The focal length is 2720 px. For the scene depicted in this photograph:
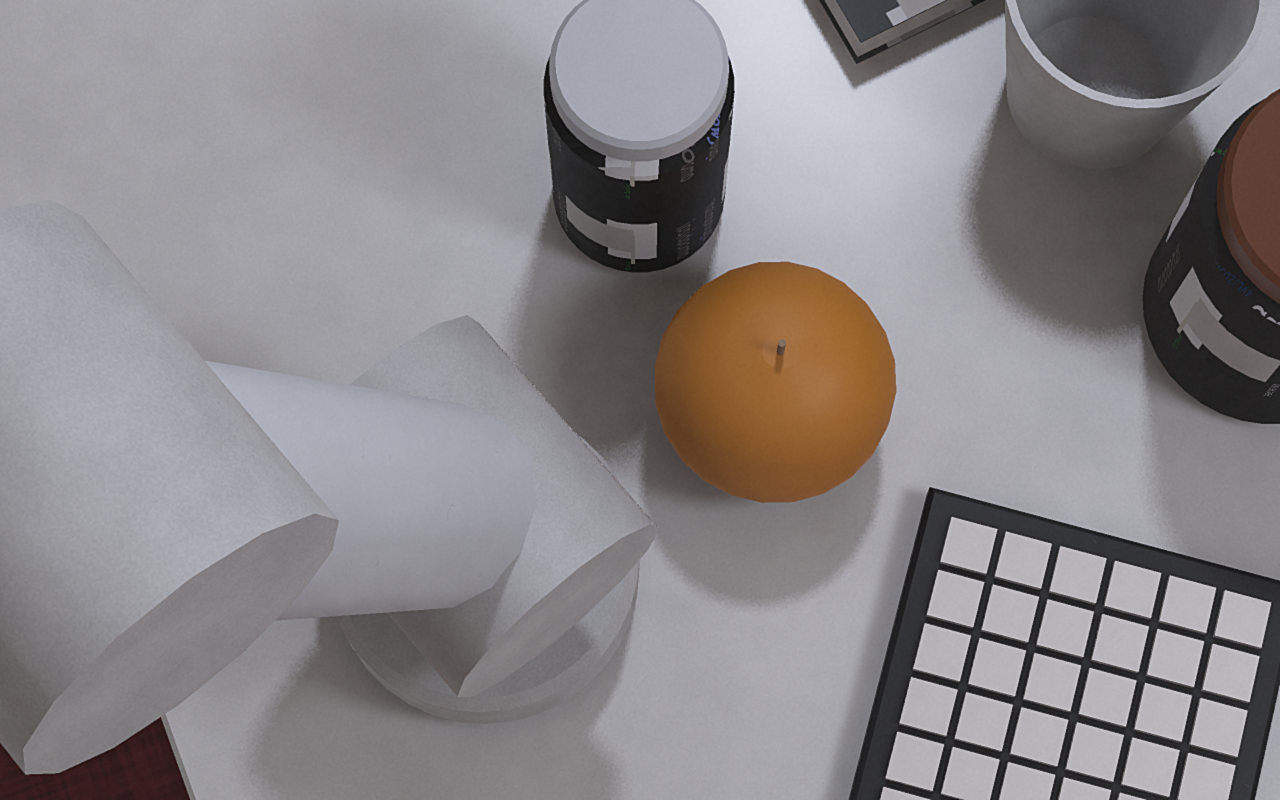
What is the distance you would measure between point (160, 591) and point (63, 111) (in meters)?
0.503

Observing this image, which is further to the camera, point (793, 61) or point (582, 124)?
point (793, 61)

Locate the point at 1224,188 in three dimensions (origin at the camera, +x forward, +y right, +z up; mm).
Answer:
(841, 180, 65)

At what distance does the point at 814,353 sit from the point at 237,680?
0.228 meters

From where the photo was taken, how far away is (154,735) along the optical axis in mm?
1661

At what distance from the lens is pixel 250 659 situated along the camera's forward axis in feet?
3.052

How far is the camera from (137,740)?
65.38 inches

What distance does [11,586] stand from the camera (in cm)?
51.7

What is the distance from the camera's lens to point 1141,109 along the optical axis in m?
0.884

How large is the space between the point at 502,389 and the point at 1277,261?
0.240 metres

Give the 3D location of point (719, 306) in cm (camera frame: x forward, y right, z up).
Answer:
(89.2, 2.6, 3.1)

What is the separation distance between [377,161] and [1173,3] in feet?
0.944

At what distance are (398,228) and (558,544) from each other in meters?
0.214

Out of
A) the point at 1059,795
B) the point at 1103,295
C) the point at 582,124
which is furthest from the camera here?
the point at 1103,295

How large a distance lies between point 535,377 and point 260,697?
0.146 meters

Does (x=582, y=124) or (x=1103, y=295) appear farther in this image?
(x=1103, y=295)

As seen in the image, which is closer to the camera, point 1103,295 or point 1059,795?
point 1059,795

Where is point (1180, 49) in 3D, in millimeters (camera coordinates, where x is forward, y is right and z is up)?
(966, 192, 124)

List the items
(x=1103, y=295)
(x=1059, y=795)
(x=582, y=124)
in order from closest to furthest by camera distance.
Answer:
(x=582, y=124), (x=1059, y=795), (x=1103, y=295)

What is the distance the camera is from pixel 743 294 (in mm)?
892

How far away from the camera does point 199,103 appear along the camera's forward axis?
98.3 centimetres

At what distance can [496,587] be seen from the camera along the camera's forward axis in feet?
2.600

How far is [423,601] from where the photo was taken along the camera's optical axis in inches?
29.63
